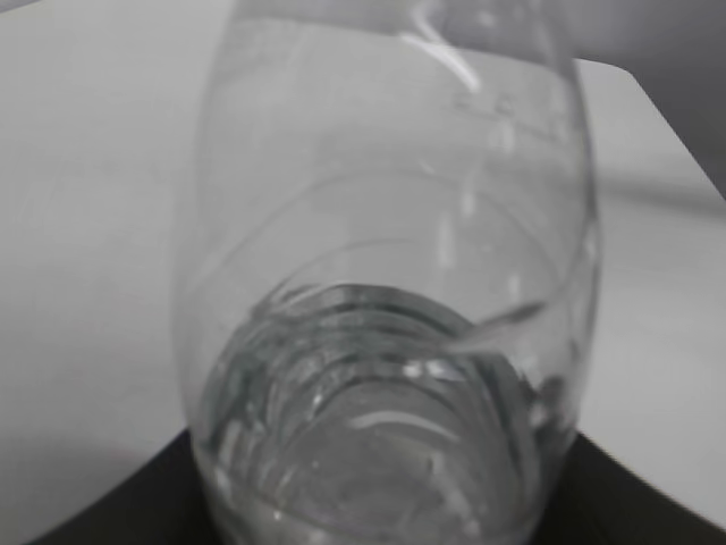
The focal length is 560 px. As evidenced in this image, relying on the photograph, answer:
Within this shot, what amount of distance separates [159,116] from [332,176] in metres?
0.124

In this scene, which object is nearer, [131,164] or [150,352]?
[150,352]

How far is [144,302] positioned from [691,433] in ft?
0.676

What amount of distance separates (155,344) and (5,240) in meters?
0.094

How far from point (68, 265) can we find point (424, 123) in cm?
25.7

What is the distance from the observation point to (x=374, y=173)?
0.338 meters

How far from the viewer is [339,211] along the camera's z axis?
0.298 metres

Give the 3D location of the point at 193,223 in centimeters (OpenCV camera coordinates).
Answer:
(-8.3, -1.5, 27.3)

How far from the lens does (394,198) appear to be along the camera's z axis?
31.7cm

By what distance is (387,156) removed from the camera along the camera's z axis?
0.357 m

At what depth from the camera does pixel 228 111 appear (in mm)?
374

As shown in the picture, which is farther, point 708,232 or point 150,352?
point 708,232

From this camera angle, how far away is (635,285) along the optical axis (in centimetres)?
26.6

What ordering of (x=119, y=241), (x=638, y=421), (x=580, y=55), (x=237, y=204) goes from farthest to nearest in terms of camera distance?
(x=580, y=55), (x=237, y=204), (x=119, y=241), (x=638, y=421)

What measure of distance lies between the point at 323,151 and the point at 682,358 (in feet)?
0.732

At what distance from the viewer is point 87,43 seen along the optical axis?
1.488ft

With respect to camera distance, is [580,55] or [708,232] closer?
[708,232]

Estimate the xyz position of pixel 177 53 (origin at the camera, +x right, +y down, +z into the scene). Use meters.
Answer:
(-0.151, -0.163, 0.459)

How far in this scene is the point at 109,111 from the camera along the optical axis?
35.5 centimetres

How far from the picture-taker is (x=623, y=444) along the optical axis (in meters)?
0.189

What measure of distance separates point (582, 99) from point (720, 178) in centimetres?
31.0

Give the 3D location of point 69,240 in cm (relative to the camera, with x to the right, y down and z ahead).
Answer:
(-12.8, -0.6, 24.6)

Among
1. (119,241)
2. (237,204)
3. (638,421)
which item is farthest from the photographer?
(237,204)
